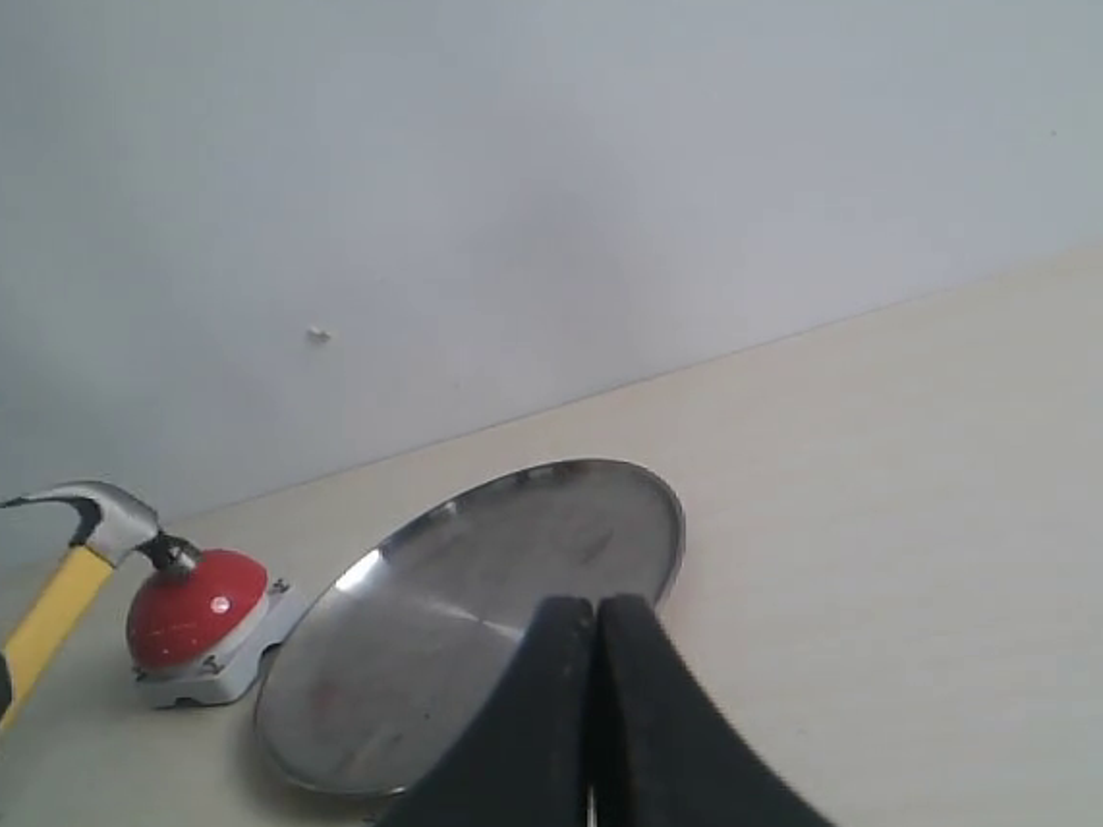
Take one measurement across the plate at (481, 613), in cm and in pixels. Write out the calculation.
True size ≈ 25.4 cm
Edges: (271, 756), (651, 473)
Size in the image = √((651 - 271)² + (756 - 473)²) = 474 px
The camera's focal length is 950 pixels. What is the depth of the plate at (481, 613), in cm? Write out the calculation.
Distance = focal length · true size / size in the image = 950 · 25.4 / 474 = 50.9 cm
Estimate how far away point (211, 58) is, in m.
0.653
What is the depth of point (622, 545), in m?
0.537
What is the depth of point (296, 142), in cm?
67.6
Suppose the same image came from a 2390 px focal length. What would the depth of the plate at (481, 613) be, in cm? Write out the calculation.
Distance = focal length · true size / size in the image = 2390 · 25.4 / 474 = 128.1 cm
